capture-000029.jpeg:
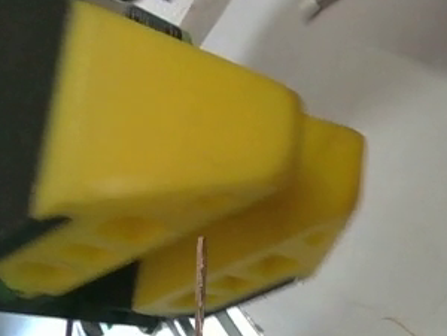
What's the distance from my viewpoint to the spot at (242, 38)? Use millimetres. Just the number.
453
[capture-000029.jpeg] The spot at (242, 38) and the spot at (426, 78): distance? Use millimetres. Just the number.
178
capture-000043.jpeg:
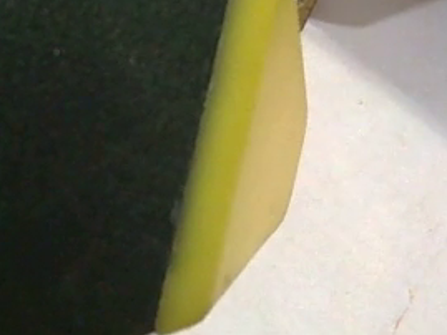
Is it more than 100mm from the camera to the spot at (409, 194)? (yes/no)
Yes.
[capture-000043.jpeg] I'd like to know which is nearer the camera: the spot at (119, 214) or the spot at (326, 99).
spot at (119, 214)
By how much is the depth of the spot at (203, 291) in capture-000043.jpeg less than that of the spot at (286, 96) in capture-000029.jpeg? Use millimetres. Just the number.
36
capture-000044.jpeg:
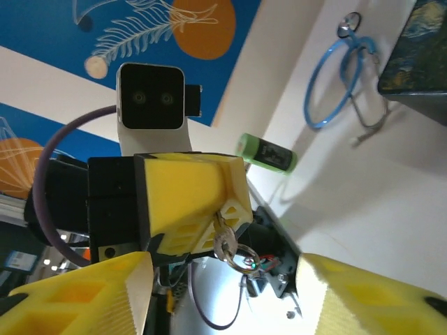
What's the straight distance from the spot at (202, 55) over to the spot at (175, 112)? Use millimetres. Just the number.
540
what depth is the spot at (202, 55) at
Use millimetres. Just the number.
672
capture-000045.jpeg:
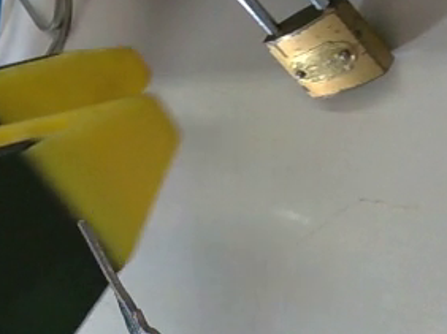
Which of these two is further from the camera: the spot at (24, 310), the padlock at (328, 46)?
padlock at (328, 46)
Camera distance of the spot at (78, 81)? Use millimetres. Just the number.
221
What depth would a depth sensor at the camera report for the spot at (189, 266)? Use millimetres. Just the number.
272
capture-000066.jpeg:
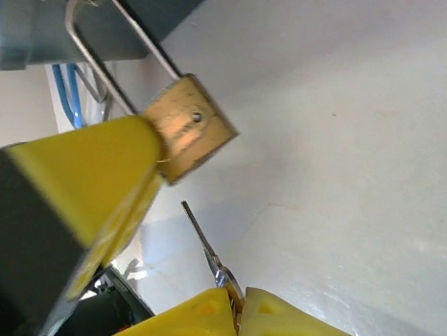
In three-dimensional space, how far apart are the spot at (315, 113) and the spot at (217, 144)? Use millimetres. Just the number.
37
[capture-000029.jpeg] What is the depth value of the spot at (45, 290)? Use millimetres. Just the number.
115
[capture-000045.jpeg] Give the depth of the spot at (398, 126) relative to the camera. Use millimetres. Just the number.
189
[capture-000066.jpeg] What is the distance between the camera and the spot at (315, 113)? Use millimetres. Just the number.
129
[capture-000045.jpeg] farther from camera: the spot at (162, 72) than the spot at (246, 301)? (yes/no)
Yes.
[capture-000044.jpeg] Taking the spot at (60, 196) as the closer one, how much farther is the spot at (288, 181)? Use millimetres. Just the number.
305
